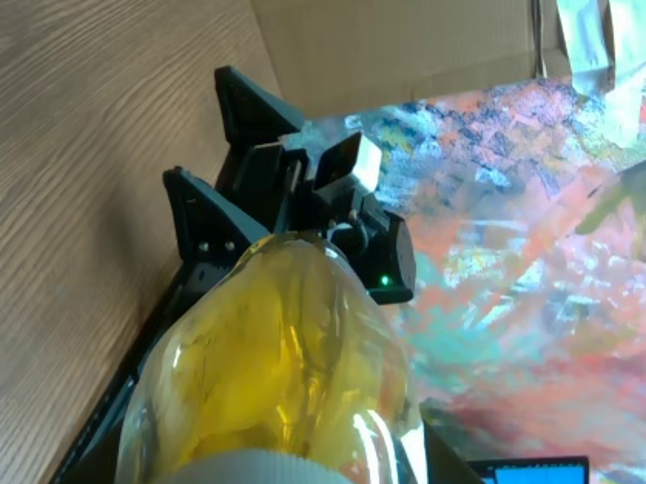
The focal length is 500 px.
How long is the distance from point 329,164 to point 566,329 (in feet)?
3.482

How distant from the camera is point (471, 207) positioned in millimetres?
1063

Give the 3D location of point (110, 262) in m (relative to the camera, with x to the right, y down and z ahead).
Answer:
(-0.215, 0.021, 0.486)

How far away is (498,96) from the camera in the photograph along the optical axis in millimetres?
907

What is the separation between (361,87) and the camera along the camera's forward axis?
0.925 meters

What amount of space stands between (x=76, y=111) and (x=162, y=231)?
16.8 cm

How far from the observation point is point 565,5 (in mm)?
785

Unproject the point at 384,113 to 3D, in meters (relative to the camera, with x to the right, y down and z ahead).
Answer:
(0.114, -0.245, 0.973)

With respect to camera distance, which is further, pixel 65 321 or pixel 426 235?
pixel 426 235

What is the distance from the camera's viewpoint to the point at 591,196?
99.5 centimetres

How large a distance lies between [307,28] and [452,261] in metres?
0.599

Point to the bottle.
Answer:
[282,352]

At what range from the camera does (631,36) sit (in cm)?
79.3

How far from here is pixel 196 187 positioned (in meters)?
0.302

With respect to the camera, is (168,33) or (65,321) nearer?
(65,321)

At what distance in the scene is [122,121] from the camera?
521mm

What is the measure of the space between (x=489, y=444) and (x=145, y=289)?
1.413 meters

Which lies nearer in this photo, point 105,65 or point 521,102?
point 105,65
